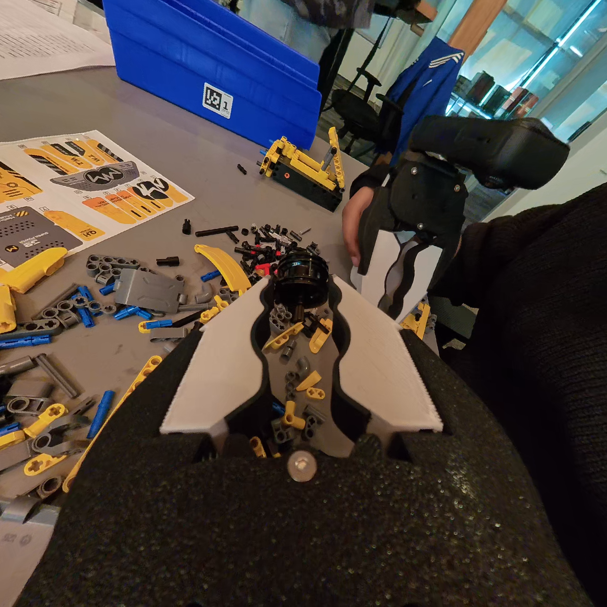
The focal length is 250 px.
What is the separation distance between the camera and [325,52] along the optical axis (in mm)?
1308

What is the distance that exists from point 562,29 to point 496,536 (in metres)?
6.715

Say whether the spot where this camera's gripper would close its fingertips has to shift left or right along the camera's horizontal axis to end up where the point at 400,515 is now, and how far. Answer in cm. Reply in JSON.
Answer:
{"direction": "right", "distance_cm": 1.7}

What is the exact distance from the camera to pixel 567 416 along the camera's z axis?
198 mm

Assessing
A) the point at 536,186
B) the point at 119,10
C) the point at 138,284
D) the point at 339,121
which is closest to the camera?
the point at 536,186

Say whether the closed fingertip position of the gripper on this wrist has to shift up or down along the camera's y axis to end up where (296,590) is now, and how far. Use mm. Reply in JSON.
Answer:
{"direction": "down", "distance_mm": 57}

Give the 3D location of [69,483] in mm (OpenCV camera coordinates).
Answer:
(-107, 82, 116)

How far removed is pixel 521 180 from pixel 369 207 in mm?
98

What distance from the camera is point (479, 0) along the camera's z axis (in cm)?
178.1

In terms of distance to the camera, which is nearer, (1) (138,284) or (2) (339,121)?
(1) (138,284)

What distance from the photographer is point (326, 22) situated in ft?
2.438

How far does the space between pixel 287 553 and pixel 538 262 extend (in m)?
0.351

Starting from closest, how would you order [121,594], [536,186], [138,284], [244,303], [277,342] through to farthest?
[121,594] → [244,303] → [536,186] → [138,284] → [277,342]

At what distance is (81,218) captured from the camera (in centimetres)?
20.5

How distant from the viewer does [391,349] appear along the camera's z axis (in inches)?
3.37

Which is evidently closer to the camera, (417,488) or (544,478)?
(417,488)

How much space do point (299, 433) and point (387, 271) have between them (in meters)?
0.149

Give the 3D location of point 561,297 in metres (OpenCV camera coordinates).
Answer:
(0.238, -0.005, 0.235)

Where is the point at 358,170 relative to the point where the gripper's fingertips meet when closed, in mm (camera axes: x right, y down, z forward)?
(118, -269, 389)

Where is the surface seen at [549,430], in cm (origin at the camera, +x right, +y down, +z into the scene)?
(20.5, 10.6, 21.2)

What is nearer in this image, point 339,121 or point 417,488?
point 417,488

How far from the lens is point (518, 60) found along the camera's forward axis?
4.127 m

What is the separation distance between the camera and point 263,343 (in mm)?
108

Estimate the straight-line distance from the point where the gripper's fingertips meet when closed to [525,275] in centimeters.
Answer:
27.4

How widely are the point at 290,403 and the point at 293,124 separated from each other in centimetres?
40.1

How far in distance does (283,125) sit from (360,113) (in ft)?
6.328

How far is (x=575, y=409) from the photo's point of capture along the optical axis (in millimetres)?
194
